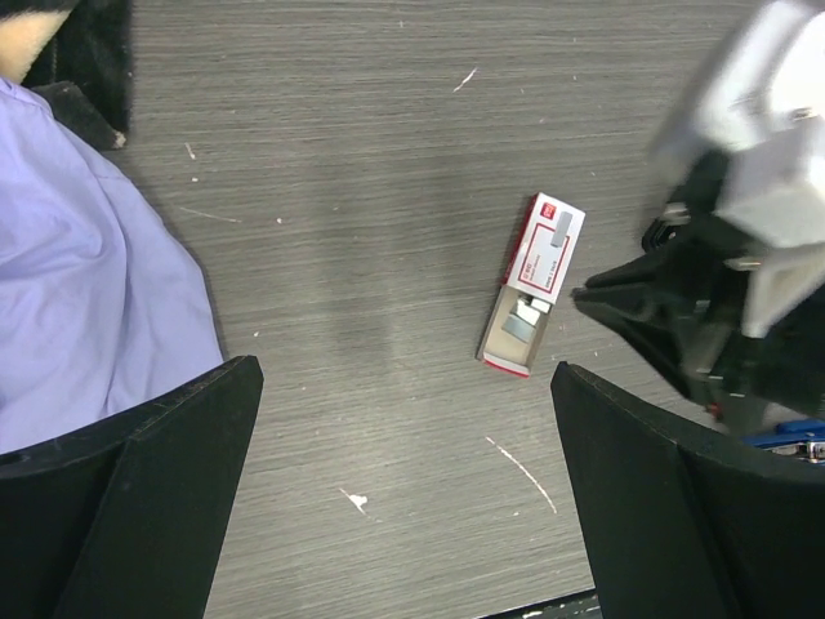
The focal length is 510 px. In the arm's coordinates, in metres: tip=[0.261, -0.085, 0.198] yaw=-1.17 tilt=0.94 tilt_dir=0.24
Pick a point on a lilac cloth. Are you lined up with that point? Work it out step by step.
Lilac cloth: at (90, 310)
Going straight down, the gripper lands at: (346, 347)
Gap right in the picture ≈ -0.140 m
Gap up in the picture ≈ 0.020 m
Picture right, in the arm's axes = (cos(yaw), sin(yaw)) = (cos(-1.17), sin(-1.17)) = (0.390, -0.921)
Picture up, in the arm's axes = (-sin(yaw), cos(yaw)) = (0.921, 0.390)
Move = gap right × picture right + gap up × picture up = -0.140 × (0.390, -0.921) + 0.020 × (0.921, 0.390) = (-0.036, 0.137) m
Goal = tip + move = (0.261, -0.085) + (-0.036, 0.137) = (0.225, 0.052) m
Distance to move = √((-0.036)² + 0.137²) = 0.142 m
Lined up (within 0.02 m)? 0.142 ≥ 0.02, so no
